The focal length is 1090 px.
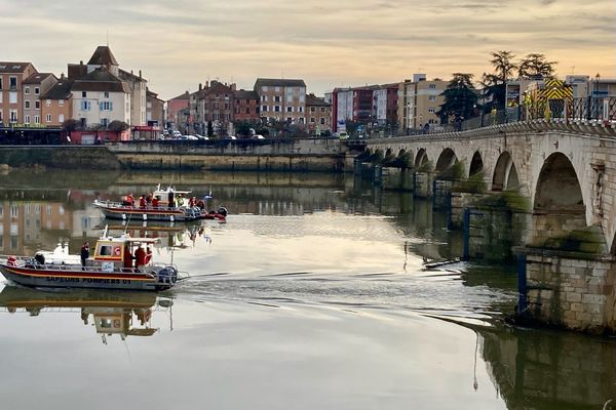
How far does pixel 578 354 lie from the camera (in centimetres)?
2922

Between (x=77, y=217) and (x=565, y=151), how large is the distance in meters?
37.1

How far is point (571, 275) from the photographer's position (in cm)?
3022

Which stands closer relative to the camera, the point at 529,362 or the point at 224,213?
the point at 529,362

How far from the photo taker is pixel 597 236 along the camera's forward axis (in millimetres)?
30969

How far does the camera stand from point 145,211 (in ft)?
213

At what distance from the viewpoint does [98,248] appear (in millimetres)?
39906

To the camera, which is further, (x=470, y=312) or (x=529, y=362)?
(x=470, y=312)

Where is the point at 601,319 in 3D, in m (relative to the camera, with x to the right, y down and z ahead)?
(8.06, 3.15, 29.94)

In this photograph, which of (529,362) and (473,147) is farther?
(473,147)

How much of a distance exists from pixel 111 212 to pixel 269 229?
1119 centimetres

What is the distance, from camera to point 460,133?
7106cm

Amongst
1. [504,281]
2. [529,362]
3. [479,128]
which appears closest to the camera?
[529,362]

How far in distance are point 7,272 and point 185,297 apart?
7.14 metres

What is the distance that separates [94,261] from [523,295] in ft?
52.8

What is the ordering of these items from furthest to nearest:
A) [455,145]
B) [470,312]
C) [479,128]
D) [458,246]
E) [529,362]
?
[455,145], [479,128], [458,246], [470,312], [529,362]

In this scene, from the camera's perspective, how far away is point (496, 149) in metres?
54.9

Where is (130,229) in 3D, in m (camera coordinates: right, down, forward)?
(-10.00, 1.36, 61.44)

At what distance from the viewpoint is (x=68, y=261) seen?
133 feet

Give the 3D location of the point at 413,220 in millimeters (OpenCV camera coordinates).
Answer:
(6456, 976, 66750)

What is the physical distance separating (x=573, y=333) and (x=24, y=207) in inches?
1980

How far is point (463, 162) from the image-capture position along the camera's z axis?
70250 mm

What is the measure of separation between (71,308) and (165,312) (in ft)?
11.1
